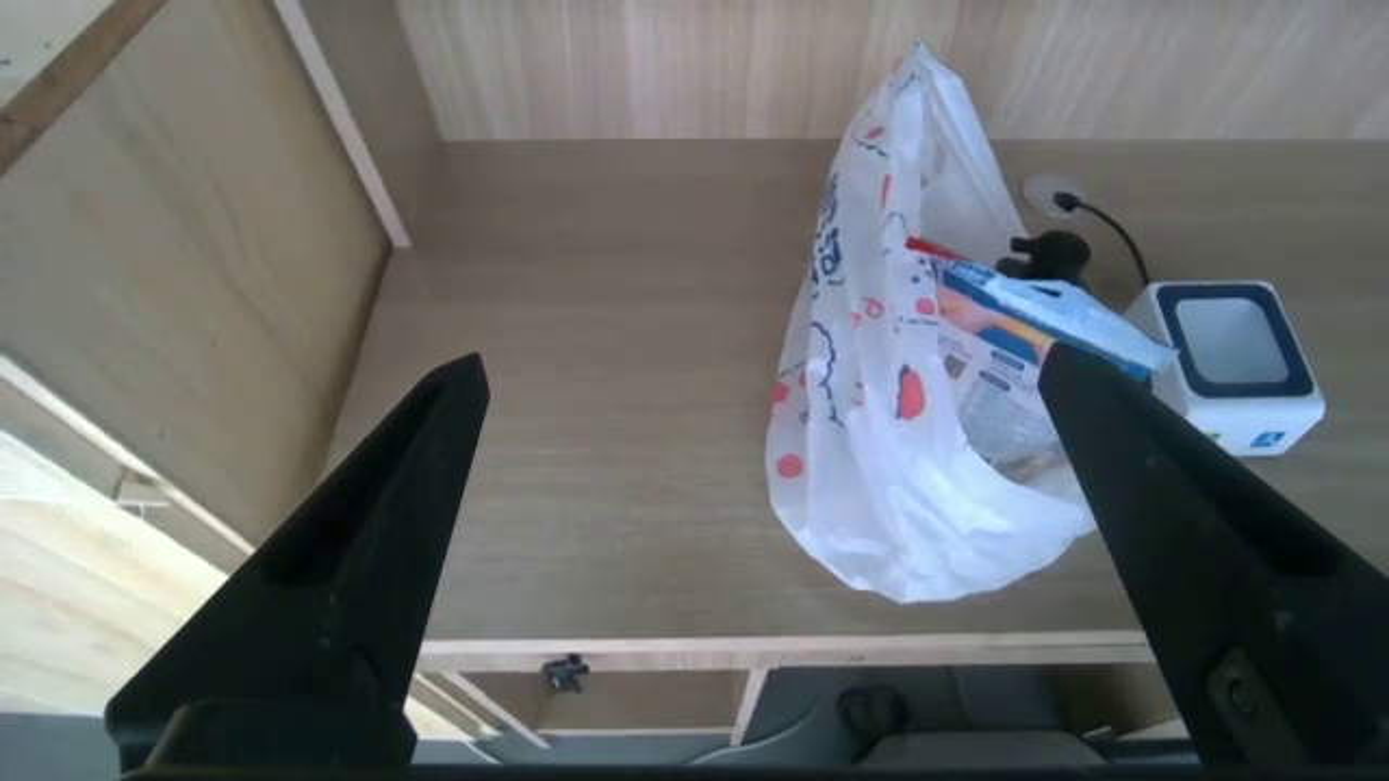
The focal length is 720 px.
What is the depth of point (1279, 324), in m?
0.493
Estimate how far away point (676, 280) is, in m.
0.591
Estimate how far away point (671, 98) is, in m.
0.650
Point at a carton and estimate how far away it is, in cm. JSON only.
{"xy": [1038, 322], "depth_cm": 40.0}
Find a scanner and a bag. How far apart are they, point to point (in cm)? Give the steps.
Scanner: at (1229, 361), depth ~ 48.1 cm
Bag: at (890, 434), depth ~ 39.8 cm
Difference in the image plane ~ 25.8 cm
Depth difference = 48.1 - 39.8 = 8.3 cm
Distance = sqrt(difference in the image plane**2 + depth difference**2) = sqrt(25.8**2 + 8.3**2) = 27.1 cm
